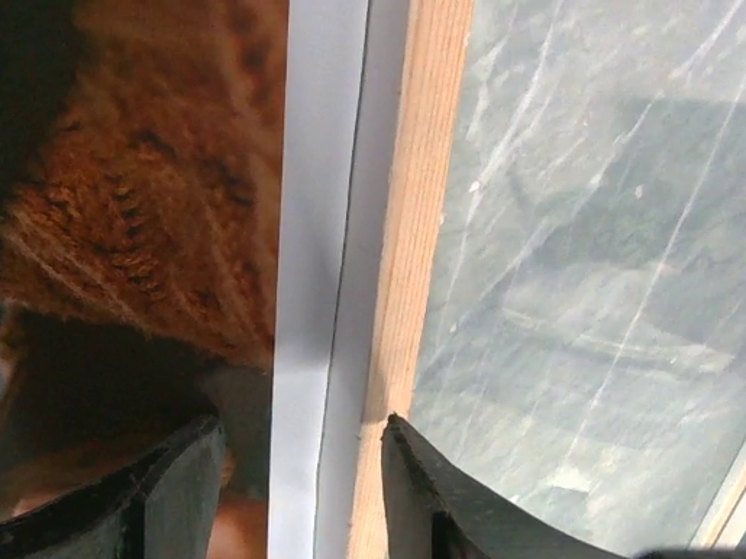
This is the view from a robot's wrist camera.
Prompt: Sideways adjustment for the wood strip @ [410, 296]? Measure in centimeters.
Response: 2.7cm right

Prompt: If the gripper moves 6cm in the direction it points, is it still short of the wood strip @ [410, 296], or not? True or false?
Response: false

